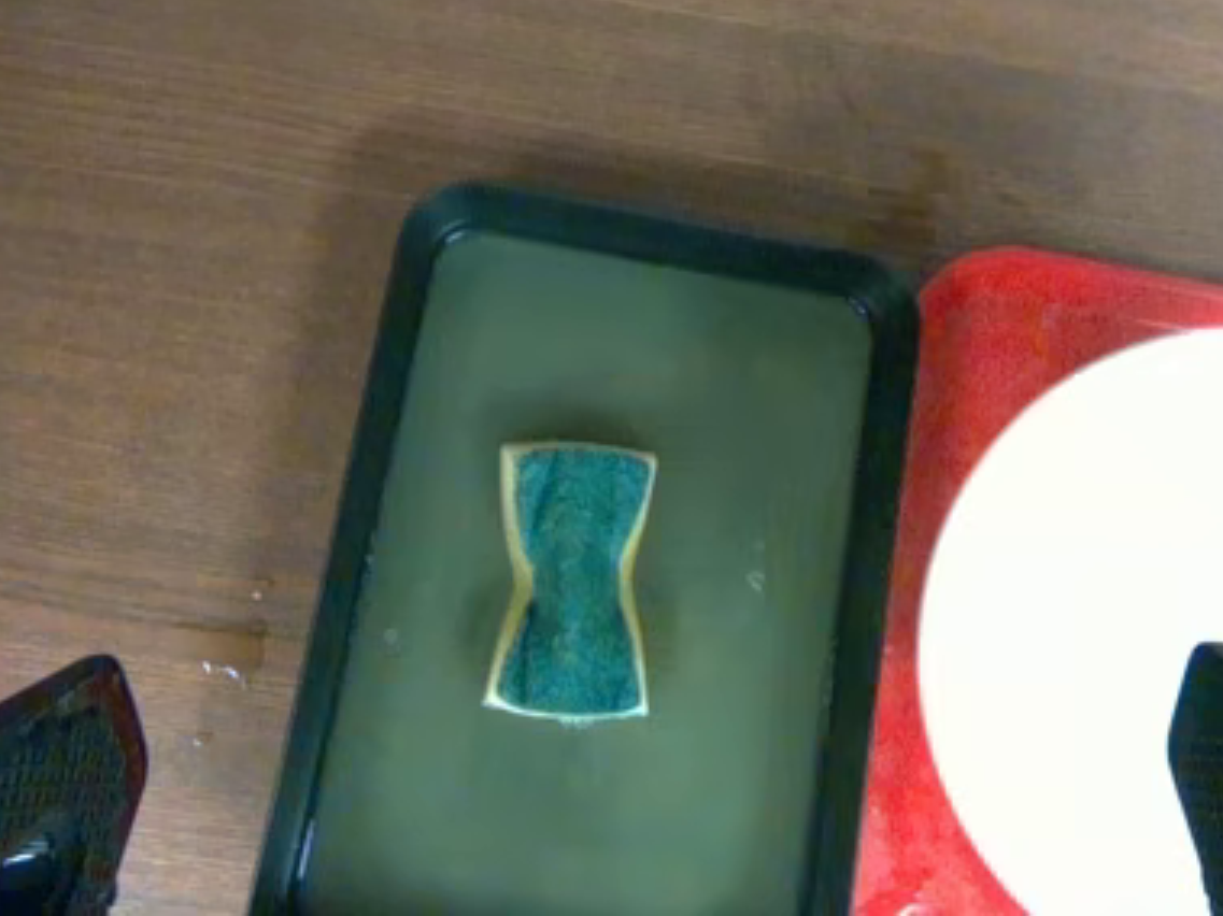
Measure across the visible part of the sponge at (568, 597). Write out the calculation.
Real size ≈ 9.2 cm
Opposite edges: (565, 720), (573, 443)
Size in the image = √((573 − 565)² + (720 − 443)²) = 277 px
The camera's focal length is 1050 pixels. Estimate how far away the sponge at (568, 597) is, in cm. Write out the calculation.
Distance from the camera = focal length × real size ÷ size in the image = 1050 × 9.2 ÷ 277 = 34.9 cm
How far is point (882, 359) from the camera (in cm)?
39.8
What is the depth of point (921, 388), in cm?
40.9
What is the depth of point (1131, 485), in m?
0.38
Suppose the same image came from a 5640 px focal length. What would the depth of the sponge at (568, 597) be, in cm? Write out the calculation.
Distance from the camera = focal length × real size ÷ size in the image = 5640 × 9.2 ÷ 277 = 187.3 cm
